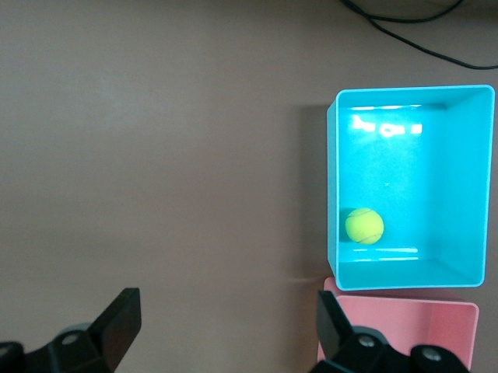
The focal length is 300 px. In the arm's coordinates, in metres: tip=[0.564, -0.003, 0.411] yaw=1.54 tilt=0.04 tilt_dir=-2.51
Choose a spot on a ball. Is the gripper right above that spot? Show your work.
Ball: pixel (363, 226)
Where the gripper would land: (249, 201)
Gap right in the image: about 0.202 m
Gap up in the image: about -0.042 m
Image right, in the arm's axes = (cos(yaw), sin(yaw)) = (cos(1.54), sin(1.54)) = (0.031, 1.000)
Image up, in the arm's axes = (-sin(yaw), cos(yaw)) = (-1.000, 0.031)
Move = gap right * image right + gap up * image up = 0.202 * (0.031, 1.000) + (-0.042) * (-1.000, 0.031) = (0.048, 0.201) m
New position = tip + move = (0.564, -0.003) + (0.048, 0.201) = (0.612, 0.198) m
Distance to move = sqrt(0.048^2 + 0.201^2) = 0.207 m
Lined up (within 0.02 m)? 0.207 >= 0.02, so no
